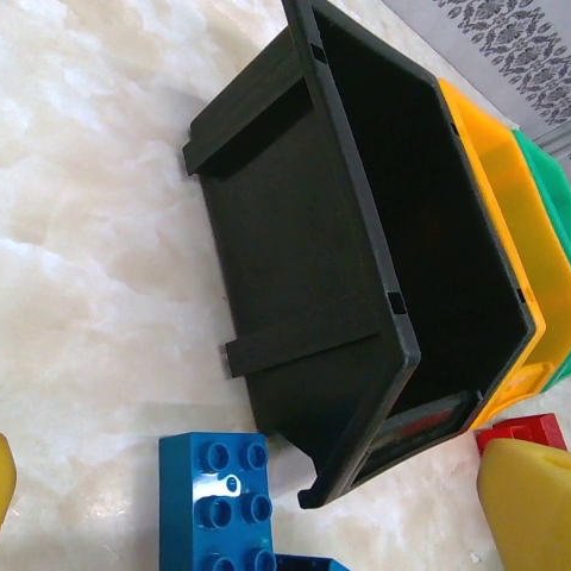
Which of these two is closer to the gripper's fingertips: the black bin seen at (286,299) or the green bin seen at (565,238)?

black bin

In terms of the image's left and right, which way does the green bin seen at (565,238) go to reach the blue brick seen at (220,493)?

left

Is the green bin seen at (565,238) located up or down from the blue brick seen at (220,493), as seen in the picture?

up

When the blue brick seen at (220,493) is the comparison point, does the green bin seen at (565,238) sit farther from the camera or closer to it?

farther

